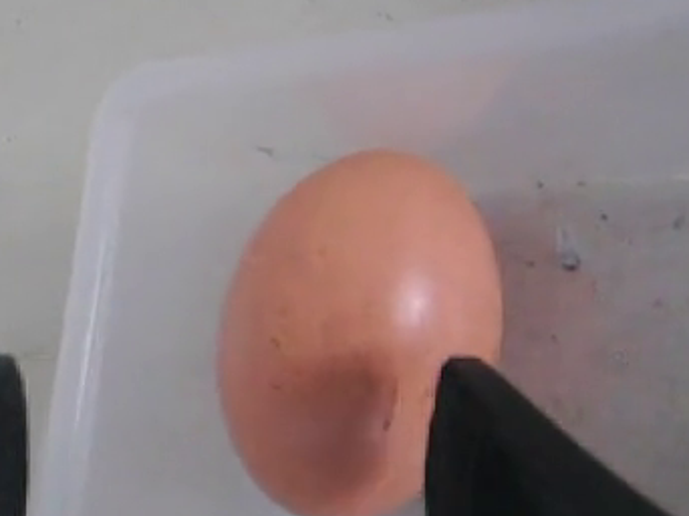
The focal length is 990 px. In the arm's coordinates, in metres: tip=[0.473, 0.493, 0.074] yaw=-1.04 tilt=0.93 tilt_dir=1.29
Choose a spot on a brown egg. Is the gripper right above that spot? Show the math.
Brown egg: pixel (367, 275)
Going straight down, the gripper lands at: (333, 430)
Offset right in the picture: about 0.005 m
Offset up in the picture: about 0.021 m
Picture right, in the arm's axes = (cos(yaw), sin(yaw)) = (cos(-1.04), sin(-1.04)) = (0.506, -0.862)
Picture up, in the arm's axes = (-sin(yaw), cos(yaw)) = (0.862, 0.506)
Move = offset right * picture right + offset up * picture up = 0.005 * (0.506, -0.862) + 0.021 * (0.862, 0.506) = (0.021, 0.006) m
New position = tip + move = (0.473, 0.493) + (0.021, 0.006) = (0.494, 0.499) m
Distance to move = sqrt(0.021^2 + 0.006^2) = 0.022 m
Lined up (within 0.02 m)? 0.022 >= 0.02, so no
